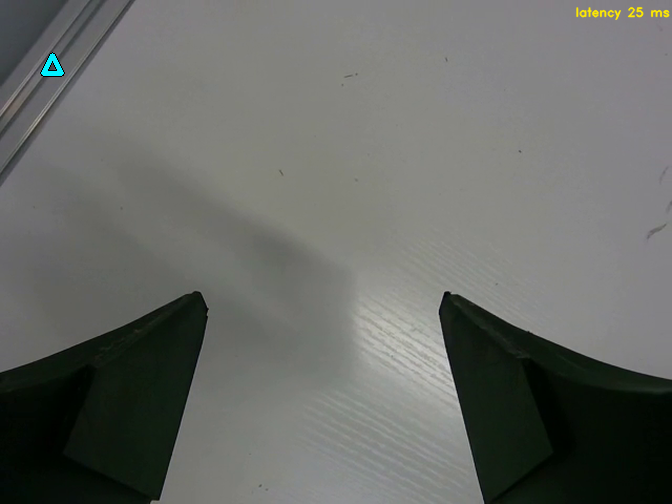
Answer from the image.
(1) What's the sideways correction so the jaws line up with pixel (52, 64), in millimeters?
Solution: I'd say 150 millimeters left.
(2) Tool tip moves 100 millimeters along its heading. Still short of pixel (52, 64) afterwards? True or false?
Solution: true
